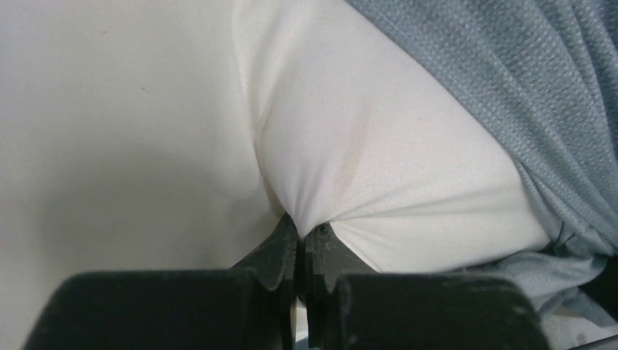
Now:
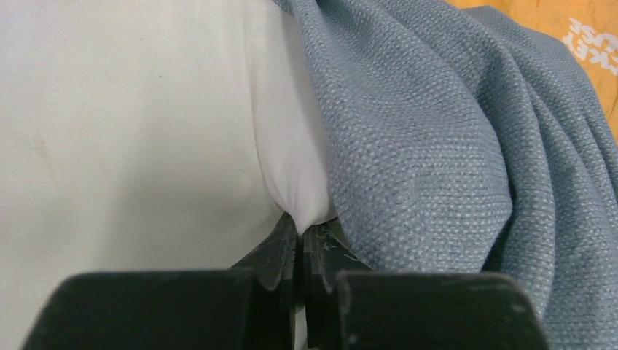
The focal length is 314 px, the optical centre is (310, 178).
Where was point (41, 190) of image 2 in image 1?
out of view
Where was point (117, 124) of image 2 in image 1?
out of view
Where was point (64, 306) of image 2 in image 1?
on the gripper
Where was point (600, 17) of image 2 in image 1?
out of view
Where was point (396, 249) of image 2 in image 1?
moved
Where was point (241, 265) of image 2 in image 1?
on the gripper
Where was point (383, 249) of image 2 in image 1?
moved
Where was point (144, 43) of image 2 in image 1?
out of view
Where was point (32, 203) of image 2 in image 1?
out of view
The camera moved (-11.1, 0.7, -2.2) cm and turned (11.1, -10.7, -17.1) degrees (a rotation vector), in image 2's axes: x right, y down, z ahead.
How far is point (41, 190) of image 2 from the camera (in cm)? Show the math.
Match in image 1: out of view, so can't triangulate
Depth ~ 14.9 cm
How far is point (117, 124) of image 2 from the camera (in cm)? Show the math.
Match in image 1: out of view, so can't triangulate
Depth ~ 16.0 cm
